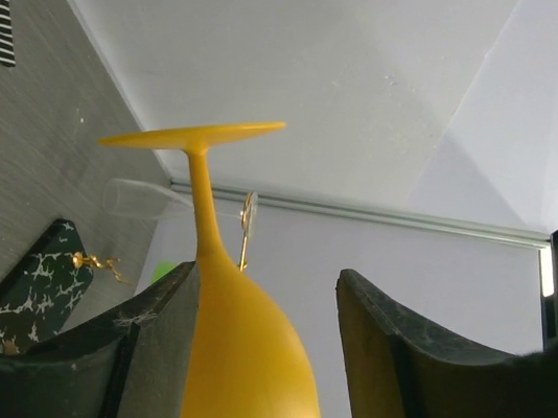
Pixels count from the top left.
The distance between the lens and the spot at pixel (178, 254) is 1.021 meters.
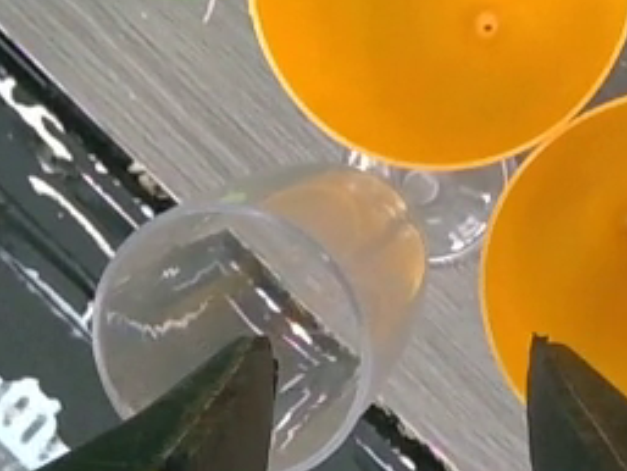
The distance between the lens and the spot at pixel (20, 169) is 0.418 meters.
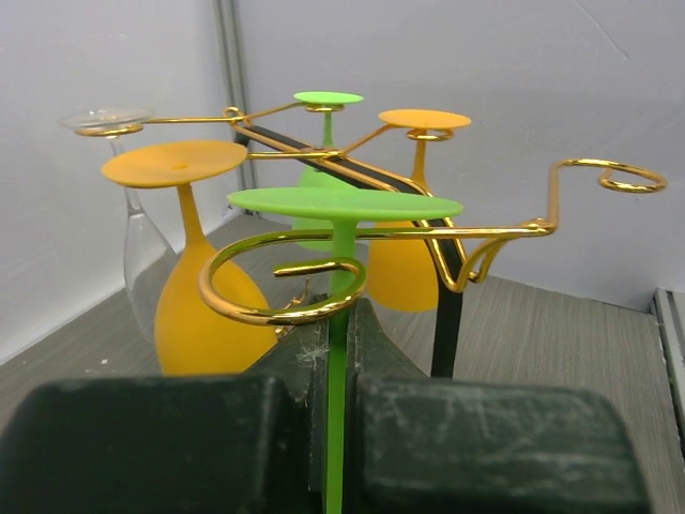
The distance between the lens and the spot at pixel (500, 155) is 0.619 meters.
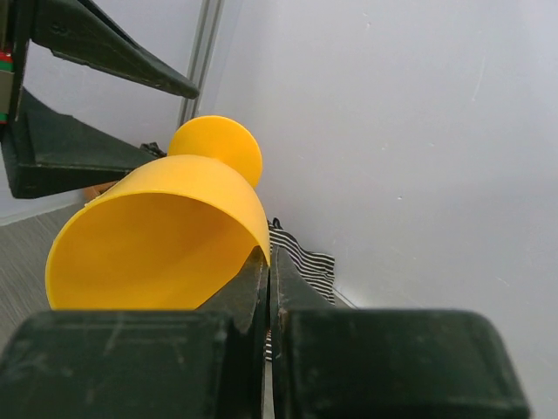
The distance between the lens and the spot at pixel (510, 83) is 0.444 meters.
